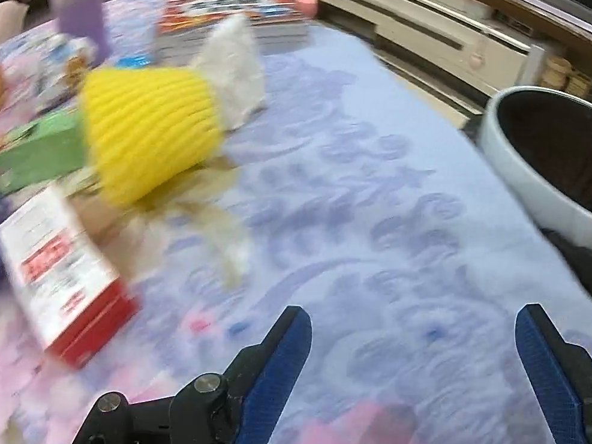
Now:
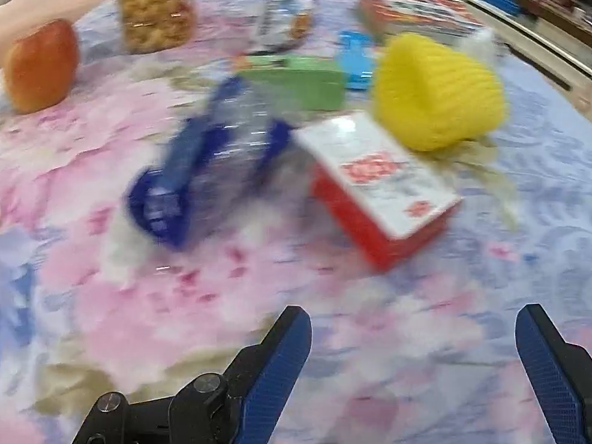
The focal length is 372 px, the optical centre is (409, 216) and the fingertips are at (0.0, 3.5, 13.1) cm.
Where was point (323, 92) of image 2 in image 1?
[60, 154]
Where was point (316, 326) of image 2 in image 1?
[36, 427]
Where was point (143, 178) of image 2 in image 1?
out of view
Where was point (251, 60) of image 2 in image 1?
[8, 137]
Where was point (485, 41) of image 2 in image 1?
[228, 33]
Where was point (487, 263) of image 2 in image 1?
[181, 345]
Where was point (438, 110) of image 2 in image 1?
[103, 161]
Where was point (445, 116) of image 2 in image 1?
[112, 166]
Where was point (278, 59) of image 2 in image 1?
[29, 127]
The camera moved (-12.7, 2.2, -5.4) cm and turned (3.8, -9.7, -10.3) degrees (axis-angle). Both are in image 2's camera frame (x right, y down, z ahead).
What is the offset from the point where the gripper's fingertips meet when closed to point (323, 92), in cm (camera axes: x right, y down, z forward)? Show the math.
Match in image 1: (60, 154)
Lens distortion: too large to triangulate
Depth by eye ~ 25.0 cm
Right of the camera ~ -6.1 cm
Down from the camera ~ -8.9 cm
Offset = (right, down, depth) - fingertips = (-6.1, -8.9, 25.0) - (0.0, 3.5, 13.1) = (-6.1, -12.4, 11.9) cm
Between the fingers? no
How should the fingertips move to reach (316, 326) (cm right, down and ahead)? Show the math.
Match in image 1: (36, 427)
Lens distortion: too large to triangulate
Depth by eye ~ 15.3 cm
Right of the camera ~ -4.0 cm
Down from the camera ~ 4.8 cm
Offset = (right, down, depth) - fingertips = (-4.0, 4.8, 15.3) - (0.0, 3.5, 13.1) = (-4.0, 1.3, 2.2) cm
Between the fingers? no
